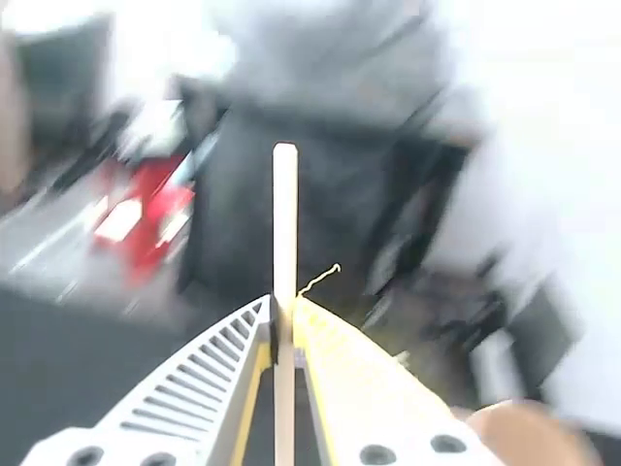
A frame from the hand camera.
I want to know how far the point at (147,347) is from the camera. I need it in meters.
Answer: About 0.566 meters.
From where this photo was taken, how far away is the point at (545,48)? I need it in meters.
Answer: Approximately 1.078 meters.
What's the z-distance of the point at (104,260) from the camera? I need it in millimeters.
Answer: Close to 1619 millimeters.
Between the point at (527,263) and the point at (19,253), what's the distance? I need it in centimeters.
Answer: About 165.7 centimeters, straight-line.
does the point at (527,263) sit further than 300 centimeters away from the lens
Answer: no
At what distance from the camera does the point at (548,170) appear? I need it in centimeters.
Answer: It's roughly 113.0 centimeters from the lens.
